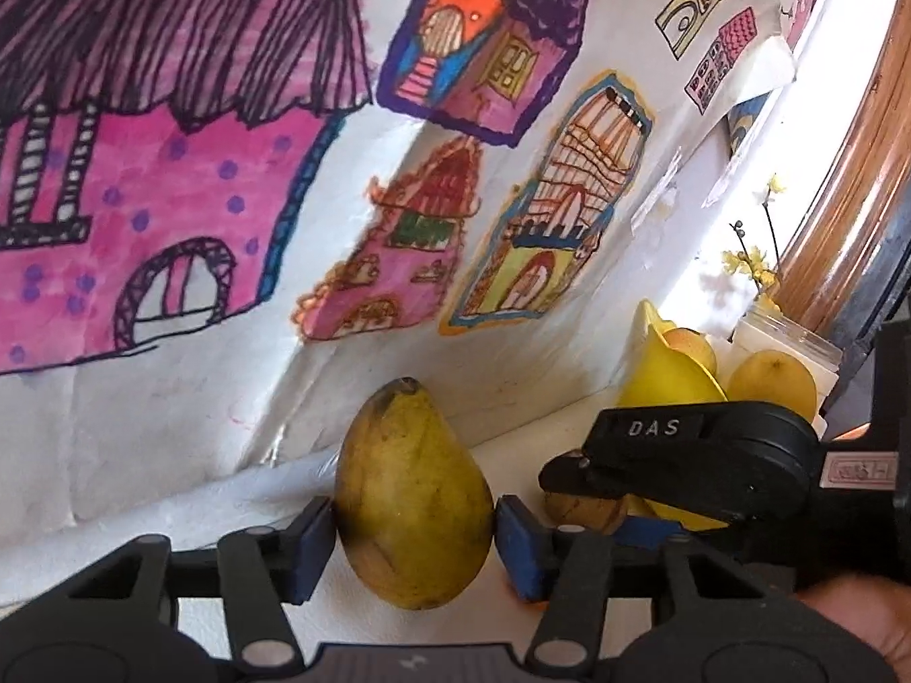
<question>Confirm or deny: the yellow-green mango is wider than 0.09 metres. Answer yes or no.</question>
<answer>no</answer>
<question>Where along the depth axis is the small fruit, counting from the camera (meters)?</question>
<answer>0.227 metres</answer>
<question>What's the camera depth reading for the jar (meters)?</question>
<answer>0.242 metres</answer>
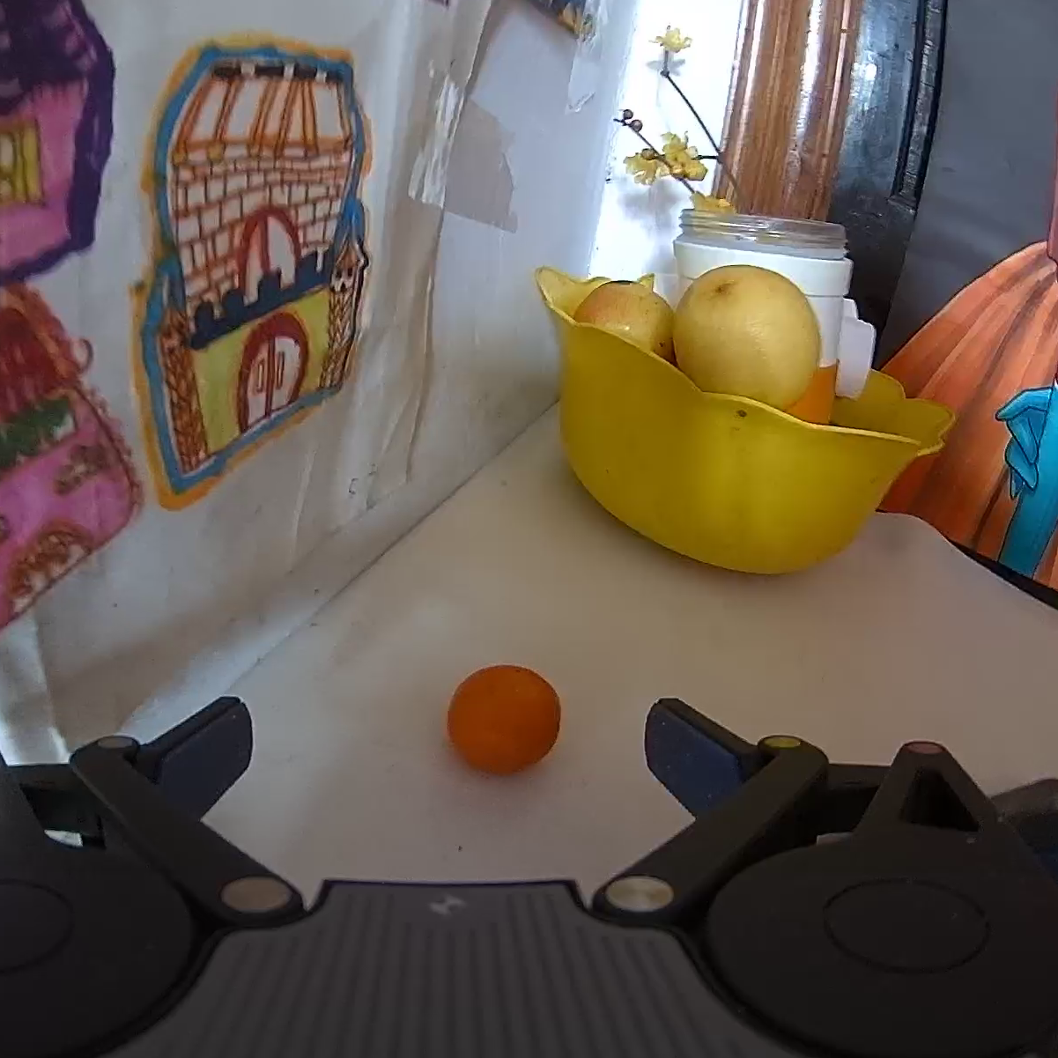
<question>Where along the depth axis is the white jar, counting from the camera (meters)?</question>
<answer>0.218 metres</answer>
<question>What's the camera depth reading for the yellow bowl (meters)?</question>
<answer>0.236 metres</answer>
